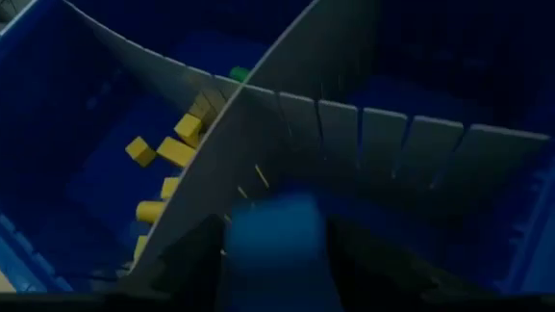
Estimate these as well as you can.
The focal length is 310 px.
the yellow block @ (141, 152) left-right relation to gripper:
left
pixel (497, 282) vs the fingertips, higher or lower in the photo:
lower
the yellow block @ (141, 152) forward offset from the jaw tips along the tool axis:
36 centimeters
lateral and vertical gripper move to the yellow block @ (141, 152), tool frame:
left 17 centimeters, then down 7 centimeters
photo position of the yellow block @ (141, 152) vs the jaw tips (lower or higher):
higher
